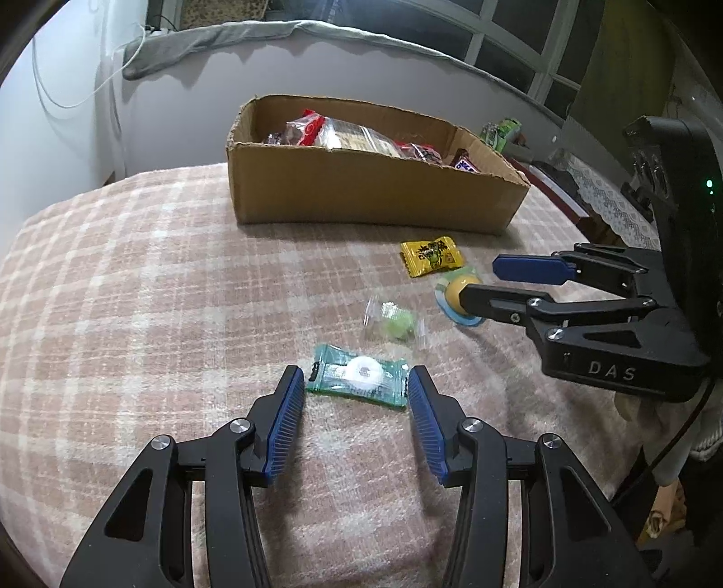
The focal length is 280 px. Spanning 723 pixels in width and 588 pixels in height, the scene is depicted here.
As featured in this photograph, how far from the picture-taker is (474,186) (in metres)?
0.192

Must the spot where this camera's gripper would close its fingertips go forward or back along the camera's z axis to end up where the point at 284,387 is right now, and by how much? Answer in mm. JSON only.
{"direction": "back", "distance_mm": 31}

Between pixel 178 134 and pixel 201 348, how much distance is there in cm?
65.2

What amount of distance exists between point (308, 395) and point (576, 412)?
18.1cm

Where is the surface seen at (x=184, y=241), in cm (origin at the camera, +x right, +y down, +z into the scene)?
(-12.3, -4.2, 16.8)

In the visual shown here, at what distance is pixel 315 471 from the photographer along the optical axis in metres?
0.101

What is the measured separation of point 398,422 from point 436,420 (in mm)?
47

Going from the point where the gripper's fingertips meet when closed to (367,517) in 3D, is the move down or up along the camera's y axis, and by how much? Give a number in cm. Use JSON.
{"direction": "down", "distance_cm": 5.6}

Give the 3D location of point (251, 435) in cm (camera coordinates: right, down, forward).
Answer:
(-3.1, 4.0, 7.1)

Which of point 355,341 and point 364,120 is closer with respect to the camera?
point 355,341

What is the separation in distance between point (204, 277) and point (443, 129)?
33.3 cm

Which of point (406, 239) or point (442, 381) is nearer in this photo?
point (442, 381)

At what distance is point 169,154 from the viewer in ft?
1.649

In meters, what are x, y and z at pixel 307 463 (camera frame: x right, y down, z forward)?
(-0.021, 0.069, 0.102)

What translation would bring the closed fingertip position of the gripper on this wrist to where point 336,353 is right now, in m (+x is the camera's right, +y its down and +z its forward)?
(-0.009, -0.009, 0.006)

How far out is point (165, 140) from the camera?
0.472 m

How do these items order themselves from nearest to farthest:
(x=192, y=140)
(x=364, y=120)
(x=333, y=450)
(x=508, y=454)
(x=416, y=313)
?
(x=508, y=454) < (x=333, y=450) < (x=416, y=313) < (x=364, y=120) < (x=192, y=140)

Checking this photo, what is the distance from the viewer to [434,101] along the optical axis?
2.076 ft

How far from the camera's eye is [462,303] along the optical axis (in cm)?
15.5

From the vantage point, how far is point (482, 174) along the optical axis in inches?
7.20

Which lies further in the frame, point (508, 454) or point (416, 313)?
point (416, 313)

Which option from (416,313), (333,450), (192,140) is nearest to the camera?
(333,450)

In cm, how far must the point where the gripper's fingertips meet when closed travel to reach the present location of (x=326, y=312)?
4.2

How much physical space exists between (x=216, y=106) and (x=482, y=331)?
0.692m

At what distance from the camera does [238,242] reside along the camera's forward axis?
0.177 meters

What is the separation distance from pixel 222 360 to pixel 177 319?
0.130 ft

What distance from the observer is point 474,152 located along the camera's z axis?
281mm
